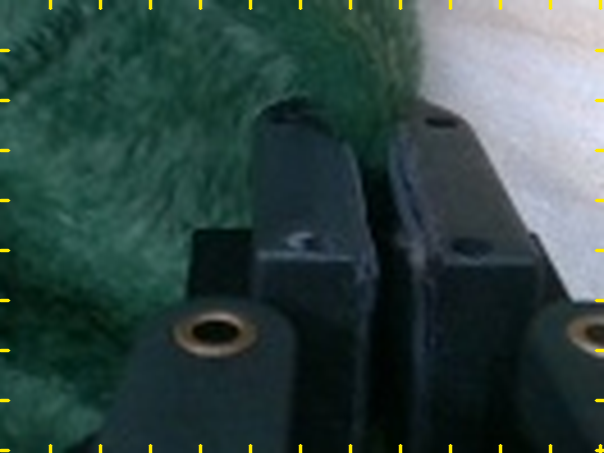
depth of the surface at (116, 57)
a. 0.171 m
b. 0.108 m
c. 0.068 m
b
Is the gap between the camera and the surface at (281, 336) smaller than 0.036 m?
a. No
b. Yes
a
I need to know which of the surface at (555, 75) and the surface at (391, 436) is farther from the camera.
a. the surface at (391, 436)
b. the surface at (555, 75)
b
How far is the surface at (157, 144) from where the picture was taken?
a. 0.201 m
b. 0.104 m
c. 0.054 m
b
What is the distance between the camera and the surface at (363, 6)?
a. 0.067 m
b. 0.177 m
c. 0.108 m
c
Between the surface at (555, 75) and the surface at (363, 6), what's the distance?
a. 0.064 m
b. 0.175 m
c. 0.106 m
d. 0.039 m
d
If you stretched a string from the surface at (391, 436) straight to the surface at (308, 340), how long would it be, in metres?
0.014 m
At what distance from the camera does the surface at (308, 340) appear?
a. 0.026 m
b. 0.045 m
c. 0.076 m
c
